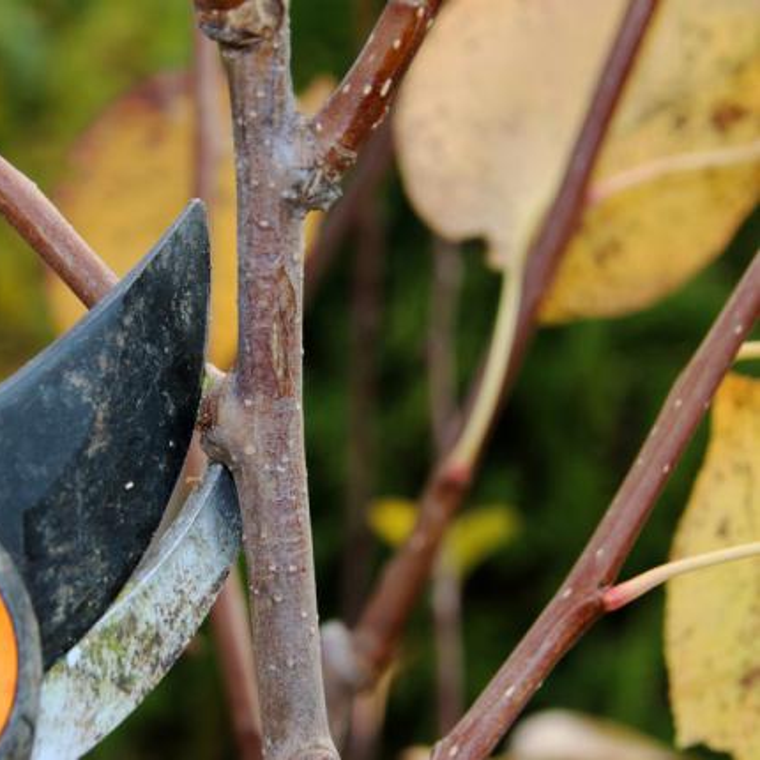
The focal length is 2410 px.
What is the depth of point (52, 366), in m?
0.257
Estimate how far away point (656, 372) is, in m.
0.597
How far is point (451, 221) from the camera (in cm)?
34.9
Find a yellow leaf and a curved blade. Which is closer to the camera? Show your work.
Yellow leaf: pixel (154, 191), depth ≈ 39.9 cm
Curved blade: pixel (80, 439), depth ≈ 25.8 cm
Depths: 25.8 < 39.9
Closer to the camera: curved blade
